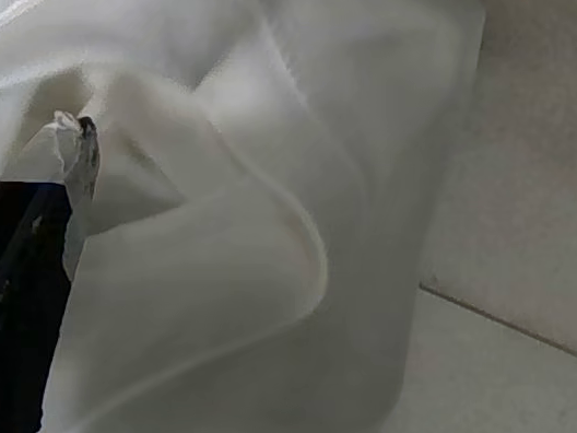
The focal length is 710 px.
the spot at pixel 493,396 observed depth: 544mm
viewer distance to the spot at pixel 532,53: 489mm
the spot at pixel 551,72 depth value: 490mm
viewer distance to the spot at pixel 566,96: 491mm
